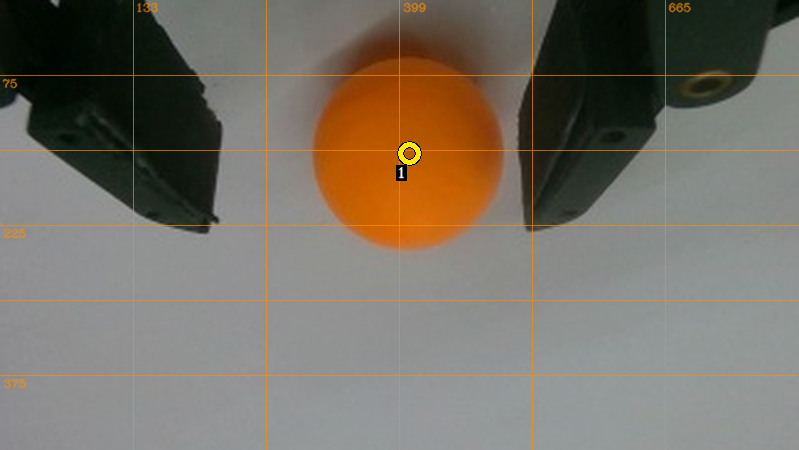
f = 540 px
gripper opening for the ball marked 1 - 3.8cm.
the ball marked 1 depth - 9.9cm.
